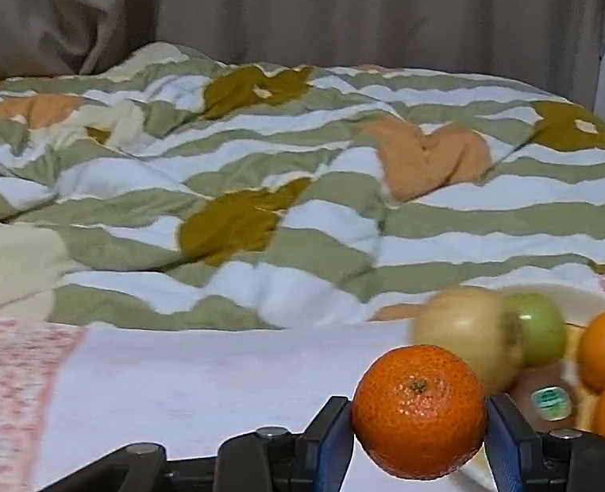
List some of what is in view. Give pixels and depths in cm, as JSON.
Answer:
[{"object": "mandarin", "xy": [418, 409], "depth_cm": 13.2}, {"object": "bed", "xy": [242, 278], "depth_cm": 69.8}]

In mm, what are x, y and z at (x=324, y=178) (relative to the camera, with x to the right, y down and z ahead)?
(30, -97, 857)

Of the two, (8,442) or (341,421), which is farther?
(8,442)

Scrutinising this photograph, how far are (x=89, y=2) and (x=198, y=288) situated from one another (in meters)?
0.80

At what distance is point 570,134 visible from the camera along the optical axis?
104.5 centimetres

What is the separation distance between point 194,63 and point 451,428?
1258 mm

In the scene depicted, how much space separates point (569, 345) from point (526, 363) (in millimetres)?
62

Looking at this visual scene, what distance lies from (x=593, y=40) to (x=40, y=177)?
123.9 cm

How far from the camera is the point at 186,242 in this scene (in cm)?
79.6

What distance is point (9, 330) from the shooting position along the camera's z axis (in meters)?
0.46

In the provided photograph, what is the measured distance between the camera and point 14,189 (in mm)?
903

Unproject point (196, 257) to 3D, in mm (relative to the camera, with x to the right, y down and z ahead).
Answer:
(-143, 14, 789)

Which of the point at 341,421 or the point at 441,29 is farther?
the point at 441,29

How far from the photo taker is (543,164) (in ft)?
3.13

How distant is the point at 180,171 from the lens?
0.96 m

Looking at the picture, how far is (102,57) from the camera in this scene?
1.31 meters

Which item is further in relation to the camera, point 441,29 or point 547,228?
point 441,29

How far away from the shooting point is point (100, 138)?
3.399 feet
